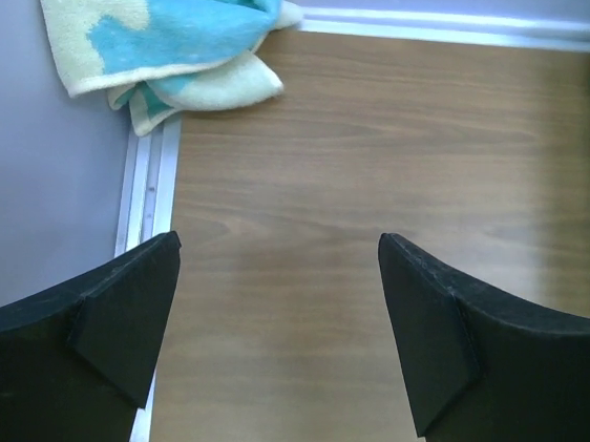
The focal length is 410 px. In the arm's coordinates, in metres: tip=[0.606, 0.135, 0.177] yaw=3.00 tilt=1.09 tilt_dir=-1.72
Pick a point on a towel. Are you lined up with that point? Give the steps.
Towel: at (160, 22)
Where the gripper would land, going straight down: (285, 259)
Offset right in the picture: about -0.063 m
Offset up in the picture: about 0.115 m
Picture right, in the arm's axes = (cos(yaw), sin(yaw)) = (cos(3.00), sin(3.00)) = (-0.990, 0.141)
Picture up, in the arm's axes = (-sin(yaw), cos(yaw)) = (-0.141, -0.990)
Move = offset right * picture right + offset up * picture up = -0.063 * (-0.990, 0.141) + 0.115 * (-0.141, -0.990) = (0.046, -0.123) m
Target = tip + move = (0.606, 0.135) + (0.046, -0.123) = (0.652, 0.012) m
Distance to move = sqrt(0.046^2 + (-0.123)^2) = 0.131 m
Lined up (within 0.02 m)? 0.131 >= 0.02, so no
